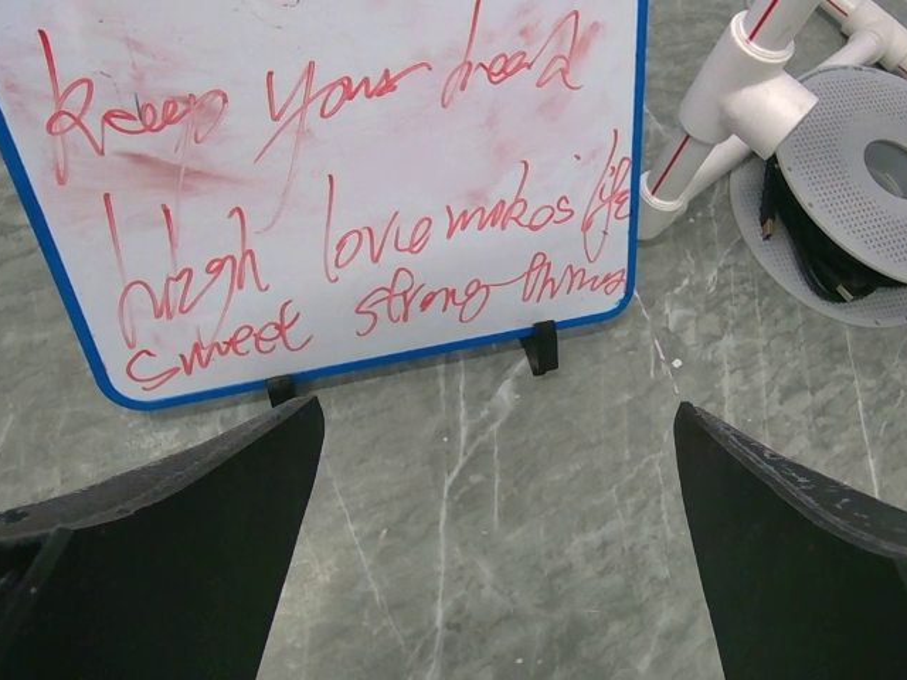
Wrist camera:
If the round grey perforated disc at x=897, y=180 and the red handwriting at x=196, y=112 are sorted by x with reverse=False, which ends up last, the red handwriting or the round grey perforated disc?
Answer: the round grey perforated disc
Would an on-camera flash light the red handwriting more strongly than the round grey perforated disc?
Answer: yes
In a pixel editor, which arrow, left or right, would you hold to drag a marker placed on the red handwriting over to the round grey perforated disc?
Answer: right
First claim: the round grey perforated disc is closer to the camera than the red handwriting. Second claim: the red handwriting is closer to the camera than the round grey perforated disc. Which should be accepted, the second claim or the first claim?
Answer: the second claim
